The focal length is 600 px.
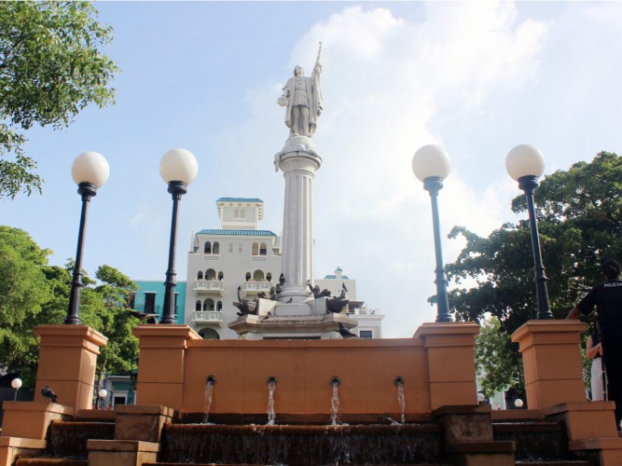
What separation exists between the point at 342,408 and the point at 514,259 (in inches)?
776

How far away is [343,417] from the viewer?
30.2 feet

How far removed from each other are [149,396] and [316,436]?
3.13 m

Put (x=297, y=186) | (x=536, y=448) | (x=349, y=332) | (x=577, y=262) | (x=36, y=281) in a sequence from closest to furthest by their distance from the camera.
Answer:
(x=536, y=448) < (x=349, y=332) < (x=297, y=186) < (x=577, y=262) < (x=36, y=281)

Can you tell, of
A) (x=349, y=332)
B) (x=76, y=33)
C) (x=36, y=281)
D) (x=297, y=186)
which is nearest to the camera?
(x=76, y=33)

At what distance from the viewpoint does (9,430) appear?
28.0ft

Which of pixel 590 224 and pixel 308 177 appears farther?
pixel 590 224

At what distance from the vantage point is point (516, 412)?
29.9 ft

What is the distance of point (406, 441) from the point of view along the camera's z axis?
25.6ft

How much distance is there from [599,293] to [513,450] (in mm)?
3149

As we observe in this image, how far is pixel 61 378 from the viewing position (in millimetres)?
9614

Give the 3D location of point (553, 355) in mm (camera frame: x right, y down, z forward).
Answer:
(3785, 1916, 9384)

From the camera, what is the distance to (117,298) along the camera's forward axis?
1730 inches

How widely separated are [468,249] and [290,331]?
629 inches

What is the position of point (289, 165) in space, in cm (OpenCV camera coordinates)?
(-63, -199, 1754)

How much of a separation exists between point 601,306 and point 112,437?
7.26 m

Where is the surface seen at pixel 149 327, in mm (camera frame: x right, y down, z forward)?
(-2593, 1521, 9519)

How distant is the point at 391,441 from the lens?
780cm

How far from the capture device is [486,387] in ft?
146

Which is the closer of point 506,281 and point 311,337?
point 311,337

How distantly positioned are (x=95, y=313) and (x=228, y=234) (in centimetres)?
2170

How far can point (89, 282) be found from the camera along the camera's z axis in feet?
142

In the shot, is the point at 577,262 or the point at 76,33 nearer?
the point at 76,33
